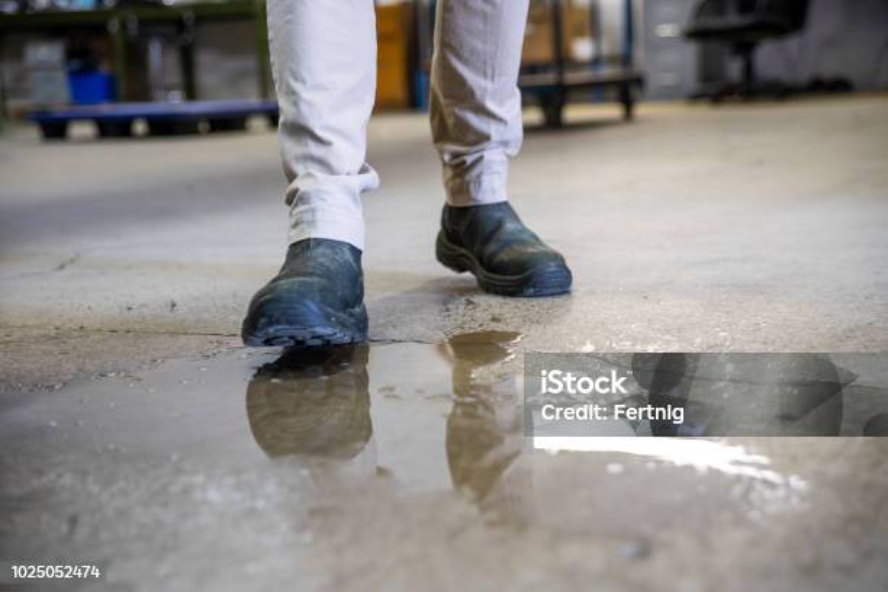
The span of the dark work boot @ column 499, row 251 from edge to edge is 0.3 ft.
